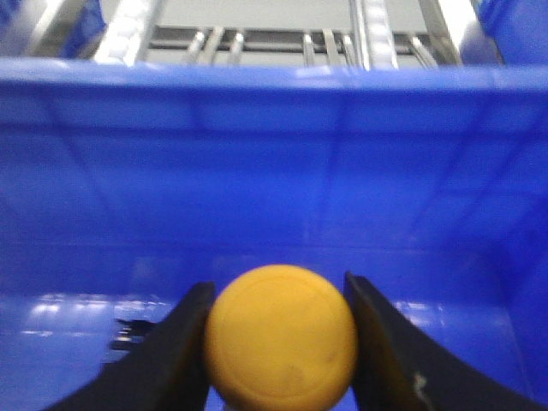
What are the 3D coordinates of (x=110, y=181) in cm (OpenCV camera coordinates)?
(-9.6, -0.9, 25.2)

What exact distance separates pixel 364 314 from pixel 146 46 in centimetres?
48.2

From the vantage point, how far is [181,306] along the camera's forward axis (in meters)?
0.097

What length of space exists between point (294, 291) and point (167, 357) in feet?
0.133

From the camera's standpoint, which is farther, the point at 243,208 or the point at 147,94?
the point at 243,208

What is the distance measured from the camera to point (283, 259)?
313 mm

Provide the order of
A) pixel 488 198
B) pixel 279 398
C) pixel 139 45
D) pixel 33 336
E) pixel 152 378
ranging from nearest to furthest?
pixel 152 378 < pixel 279 398 < pixel 488 198 < pixel 33 336 < pixel 139 45

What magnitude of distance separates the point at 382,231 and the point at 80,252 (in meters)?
0.220

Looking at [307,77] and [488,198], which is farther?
[488,198]

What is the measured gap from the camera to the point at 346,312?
10.7 centimetres

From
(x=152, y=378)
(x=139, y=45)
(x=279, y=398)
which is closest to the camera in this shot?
(x=152, y=378)

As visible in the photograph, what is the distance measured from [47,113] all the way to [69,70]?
0.087ft

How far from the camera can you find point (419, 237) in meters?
0.298

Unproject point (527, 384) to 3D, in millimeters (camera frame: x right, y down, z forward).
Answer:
(158, 116, 261)

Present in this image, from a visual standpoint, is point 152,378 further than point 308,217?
No

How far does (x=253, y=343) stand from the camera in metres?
0.101

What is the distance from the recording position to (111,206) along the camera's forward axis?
0.901 feet

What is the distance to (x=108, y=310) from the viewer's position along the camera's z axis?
29.4cm

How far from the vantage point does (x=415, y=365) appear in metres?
0.073

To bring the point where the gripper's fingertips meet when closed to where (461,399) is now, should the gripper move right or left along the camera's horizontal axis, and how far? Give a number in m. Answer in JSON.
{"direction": "right", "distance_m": 0.025}

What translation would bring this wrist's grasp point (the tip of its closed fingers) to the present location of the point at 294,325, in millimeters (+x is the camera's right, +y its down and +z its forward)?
(3, 0, -13)

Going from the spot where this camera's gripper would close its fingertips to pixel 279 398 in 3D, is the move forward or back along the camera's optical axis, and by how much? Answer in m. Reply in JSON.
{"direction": "back", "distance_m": 0.020}

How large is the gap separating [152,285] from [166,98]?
156mm

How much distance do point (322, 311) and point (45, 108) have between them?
173 mm

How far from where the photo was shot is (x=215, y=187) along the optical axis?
0.253m

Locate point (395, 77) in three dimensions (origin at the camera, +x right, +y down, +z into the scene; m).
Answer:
(0.057, -0.055, 0.196)

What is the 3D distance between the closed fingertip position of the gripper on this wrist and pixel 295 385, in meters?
0.022
